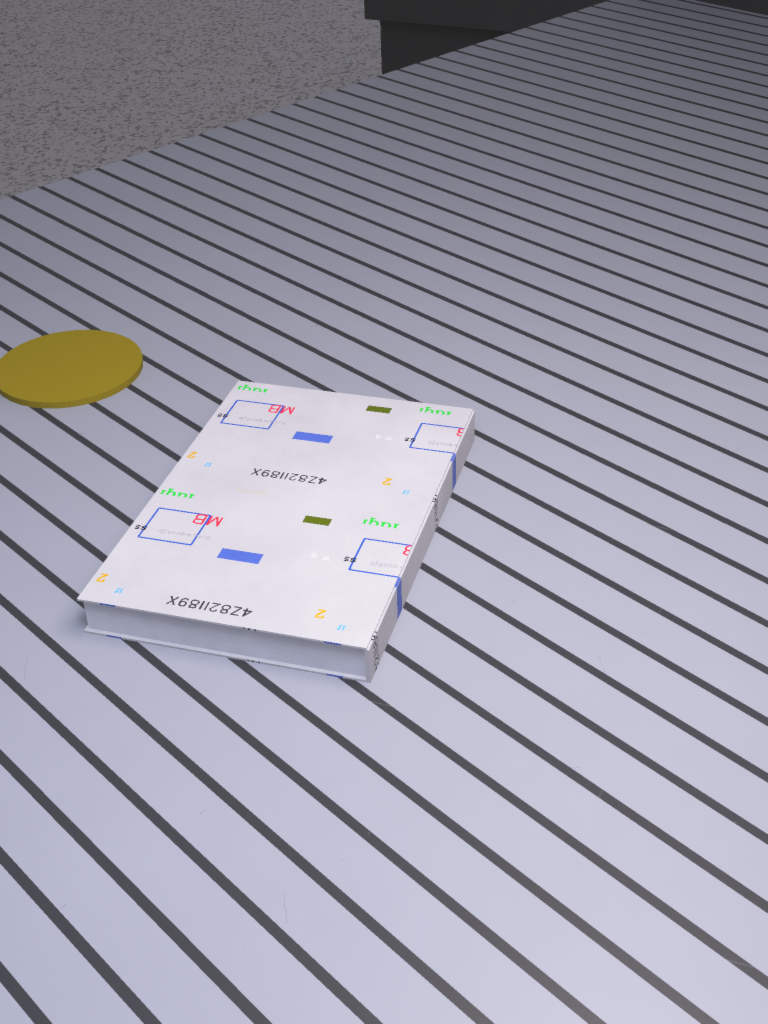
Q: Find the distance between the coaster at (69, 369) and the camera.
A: 0.76 m.
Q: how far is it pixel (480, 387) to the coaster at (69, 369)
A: roughly 0.24 m
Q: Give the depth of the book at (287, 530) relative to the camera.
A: Looks like 0.60 m.
